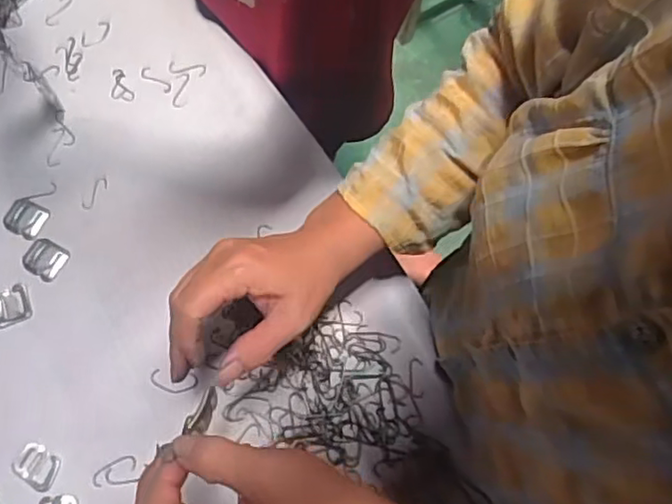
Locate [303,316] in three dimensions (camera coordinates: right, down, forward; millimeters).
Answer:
(-21, 38, 375)

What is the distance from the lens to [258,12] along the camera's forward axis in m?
0.502

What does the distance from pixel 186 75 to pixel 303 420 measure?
0.333m

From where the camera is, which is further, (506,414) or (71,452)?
(71,452)

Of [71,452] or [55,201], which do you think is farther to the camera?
[55,201]

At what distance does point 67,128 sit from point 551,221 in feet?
1.446

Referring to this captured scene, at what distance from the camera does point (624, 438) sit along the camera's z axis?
0.268 meters

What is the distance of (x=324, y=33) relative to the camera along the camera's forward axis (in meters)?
0.509

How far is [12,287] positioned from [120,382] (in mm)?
126

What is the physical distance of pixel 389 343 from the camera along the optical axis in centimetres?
49.5

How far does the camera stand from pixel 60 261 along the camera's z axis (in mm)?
506

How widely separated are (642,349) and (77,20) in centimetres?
56.3

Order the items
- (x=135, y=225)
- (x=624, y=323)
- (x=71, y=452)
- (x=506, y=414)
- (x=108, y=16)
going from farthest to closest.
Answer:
(x=108, y=16) → (x=135, y=225) → (x=71, y=452) → (x=506, y=414) → (x=624, y=323)

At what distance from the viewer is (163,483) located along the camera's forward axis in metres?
0.307

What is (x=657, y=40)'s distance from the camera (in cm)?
23.9

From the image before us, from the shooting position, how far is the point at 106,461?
1.522 feet

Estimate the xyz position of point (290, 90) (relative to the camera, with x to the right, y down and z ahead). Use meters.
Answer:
(-0.044, -0.154, 0.570)

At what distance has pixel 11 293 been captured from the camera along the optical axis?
0.493m

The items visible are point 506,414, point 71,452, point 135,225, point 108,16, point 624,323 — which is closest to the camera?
point 624,323

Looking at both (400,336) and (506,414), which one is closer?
(506,414)

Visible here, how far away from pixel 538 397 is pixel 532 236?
7.5 centimetres

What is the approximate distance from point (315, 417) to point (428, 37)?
4.066ft

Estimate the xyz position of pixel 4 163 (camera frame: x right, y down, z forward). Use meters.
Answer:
(-0.307, -0.081, 0.532)
